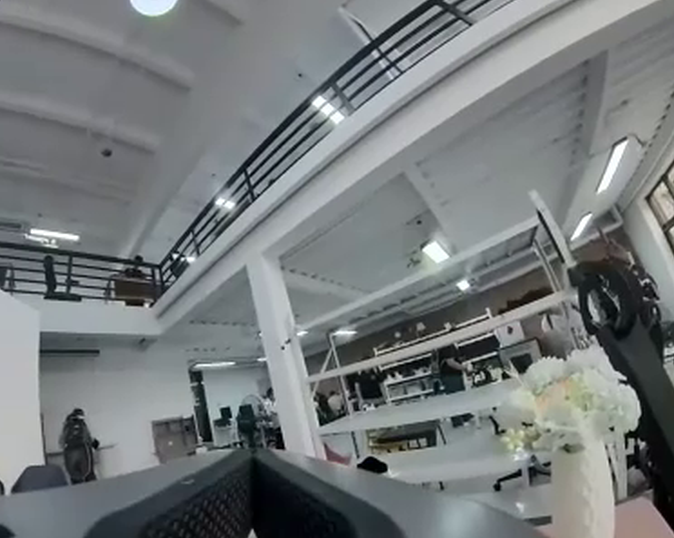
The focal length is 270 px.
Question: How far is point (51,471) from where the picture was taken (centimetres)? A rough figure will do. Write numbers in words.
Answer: Eighty-three centimetres.

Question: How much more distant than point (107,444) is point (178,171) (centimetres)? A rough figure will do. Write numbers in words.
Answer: One hundred fifty-four centimetres.

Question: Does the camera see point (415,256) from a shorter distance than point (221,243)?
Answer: No.

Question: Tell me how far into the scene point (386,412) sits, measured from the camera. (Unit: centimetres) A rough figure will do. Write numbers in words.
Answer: Two hundred nineteen centimetres.

